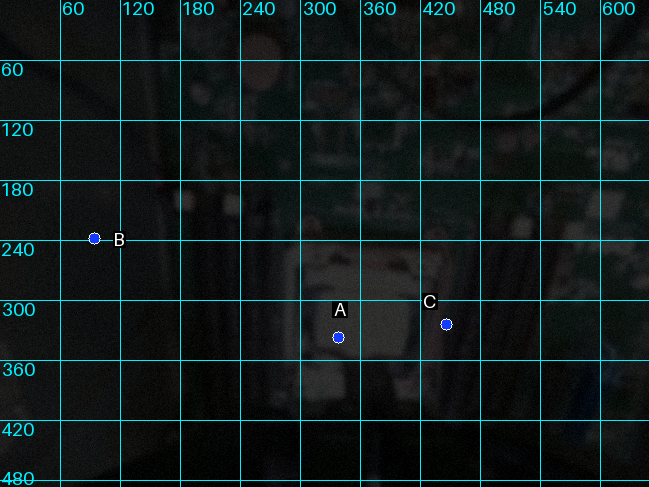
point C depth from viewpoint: 218 mm
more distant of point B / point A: point A
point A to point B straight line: 117 mm
